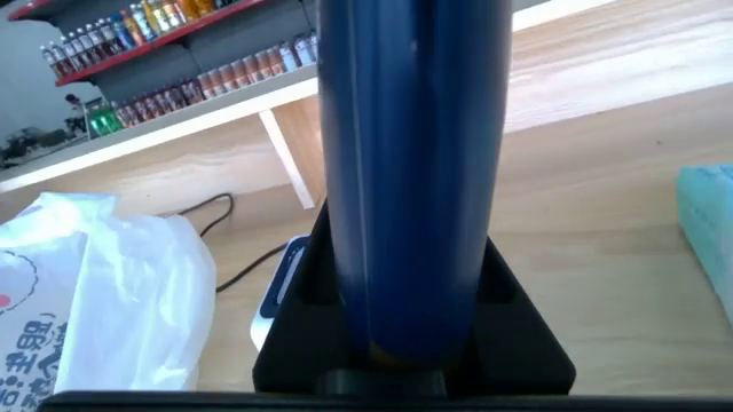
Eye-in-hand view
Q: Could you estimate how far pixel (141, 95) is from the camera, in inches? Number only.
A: 80.1
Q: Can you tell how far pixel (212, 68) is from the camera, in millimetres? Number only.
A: 1990
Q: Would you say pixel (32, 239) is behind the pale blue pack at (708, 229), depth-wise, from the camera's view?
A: yes
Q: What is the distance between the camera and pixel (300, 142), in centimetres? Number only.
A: 53.6
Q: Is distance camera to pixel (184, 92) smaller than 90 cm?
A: no
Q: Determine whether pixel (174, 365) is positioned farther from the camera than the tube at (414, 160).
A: yes
